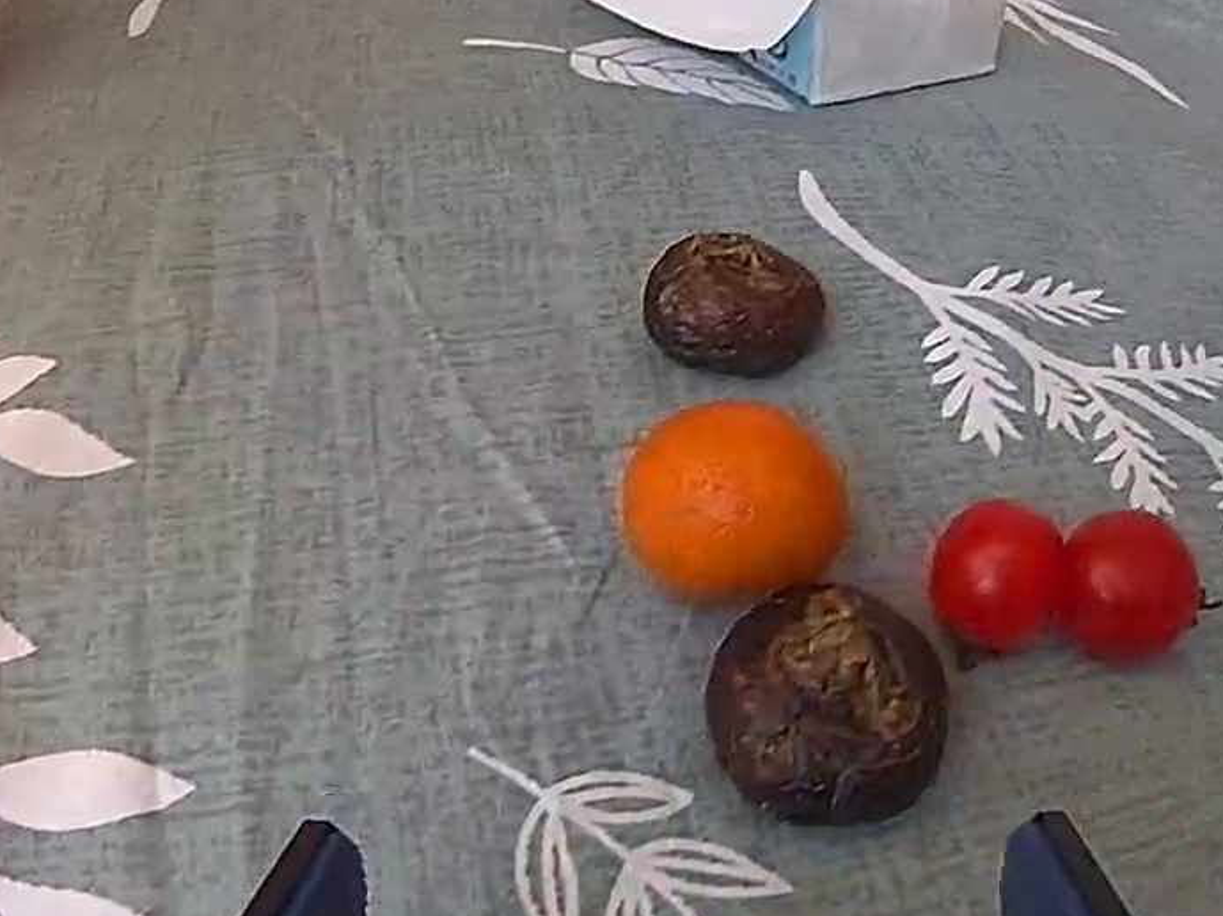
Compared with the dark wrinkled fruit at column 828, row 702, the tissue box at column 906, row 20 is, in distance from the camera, farther.
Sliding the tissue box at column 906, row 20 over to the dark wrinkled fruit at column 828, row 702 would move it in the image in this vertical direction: down.
